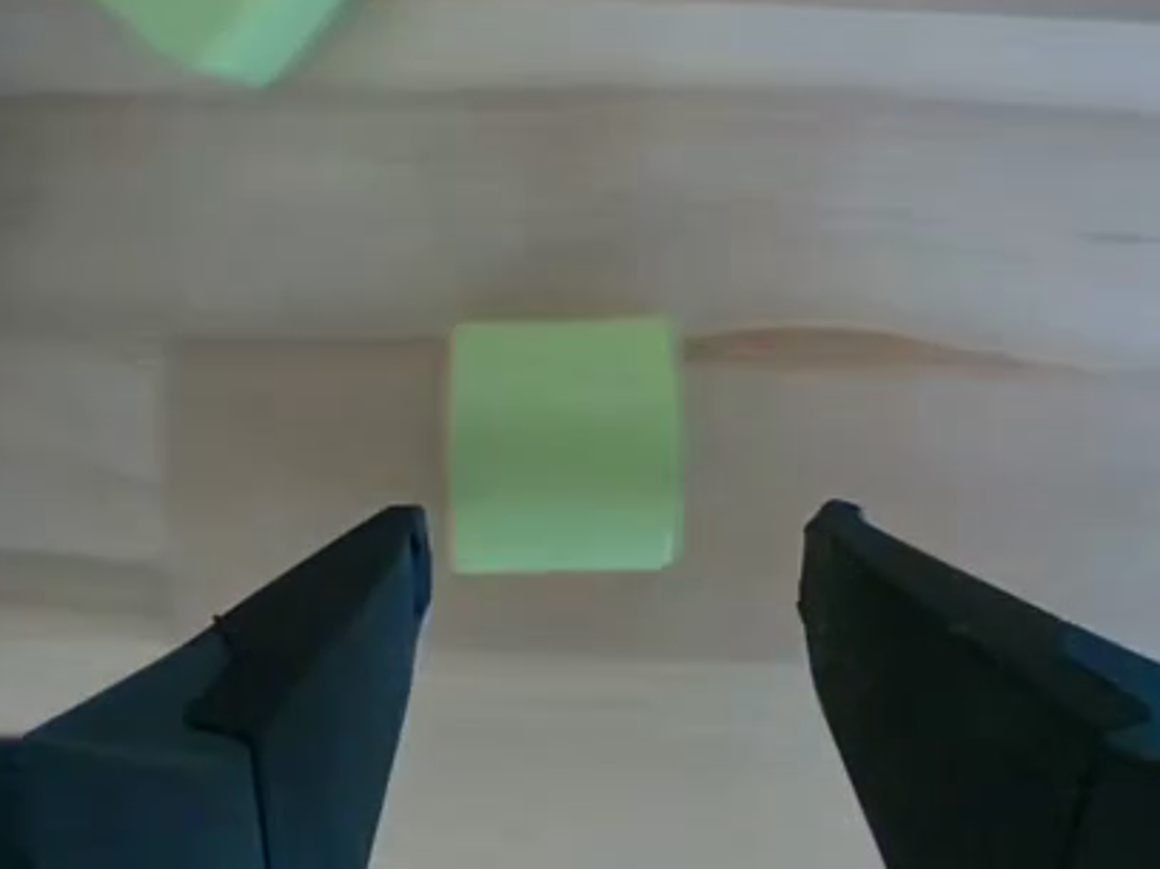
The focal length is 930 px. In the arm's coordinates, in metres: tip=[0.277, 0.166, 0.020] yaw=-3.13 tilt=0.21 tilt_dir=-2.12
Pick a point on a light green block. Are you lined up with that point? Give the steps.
Light green block: pixel (562, 443)
Where the gripper would land: (573, 522)
Offset right in the picture ~ -0.002 m
Offset up in the picture ~ 0.010 m
Picture right, in the arm's axes = (cos(yaw), sin(yaw)) = (cos(-3.13), sin(-3.13)) = (-1.000, -0.012)
Picture up, in the arm's axes = (-sin(yaw), cos(yaw)) = (0.012, -1.000)
Move = offset right * picture right + offset up * picture up = -0.002 * (-1.000, -0.012) + 0.010 * (0.012, -1.000) = (0.002, -0.010) m
New position = tip + move = (0.277, 0.166) + (0.002, -0.010) = (0.279, 0.156) m
Length of the move = sqrt(0.002**2 + (-0.010)**2) = 0.010 m
Lined up (within 0.02 m)? 0.010 < 0.02, so yes
